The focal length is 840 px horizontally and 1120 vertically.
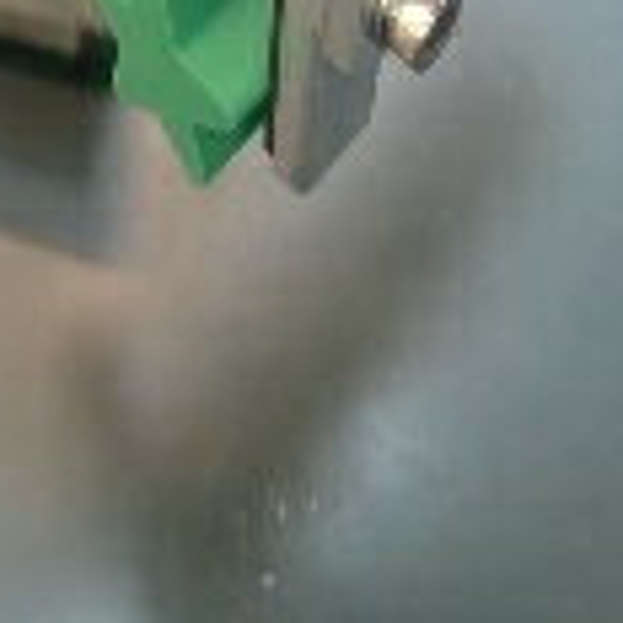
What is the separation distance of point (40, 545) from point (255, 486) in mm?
53

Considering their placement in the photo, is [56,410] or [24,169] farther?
[24,169]

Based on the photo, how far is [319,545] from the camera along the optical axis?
20.7 centimetres

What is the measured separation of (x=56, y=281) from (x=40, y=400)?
27mm

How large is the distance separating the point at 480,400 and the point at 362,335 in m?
0.03

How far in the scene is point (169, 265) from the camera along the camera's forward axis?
0.23 m

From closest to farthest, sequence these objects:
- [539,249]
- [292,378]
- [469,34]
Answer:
[292,378]
[539,249]
[469,34]

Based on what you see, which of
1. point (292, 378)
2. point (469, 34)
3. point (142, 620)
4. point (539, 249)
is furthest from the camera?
point (469, 34)

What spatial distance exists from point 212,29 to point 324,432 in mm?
103

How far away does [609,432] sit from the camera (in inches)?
8.92

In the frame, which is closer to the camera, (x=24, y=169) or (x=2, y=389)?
(x=2, y=389)

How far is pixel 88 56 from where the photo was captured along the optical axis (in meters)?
0.25

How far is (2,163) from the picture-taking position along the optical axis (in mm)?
237

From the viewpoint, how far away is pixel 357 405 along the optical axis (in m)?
0.22

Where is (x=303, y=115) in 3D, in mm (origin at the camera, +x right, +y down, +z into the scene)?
(-1, -22, 124)

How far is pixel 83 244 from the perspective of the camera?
230 mm

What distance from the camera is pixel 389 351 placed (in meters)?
0.23

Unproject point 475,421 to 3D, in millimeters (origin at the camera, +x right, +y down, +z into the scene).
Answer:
(41, 20, 223)

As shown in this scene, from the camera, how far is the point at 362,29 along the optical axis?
4.19 inches

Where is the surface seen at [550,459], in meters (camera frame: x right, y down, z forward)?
(0.058, 0.027, 0.222)

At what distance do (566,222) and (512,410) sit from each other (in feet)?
0.16

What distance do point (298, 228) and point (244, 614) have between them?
0.08 m

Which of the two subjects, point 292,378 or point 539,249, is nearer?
point 292,378
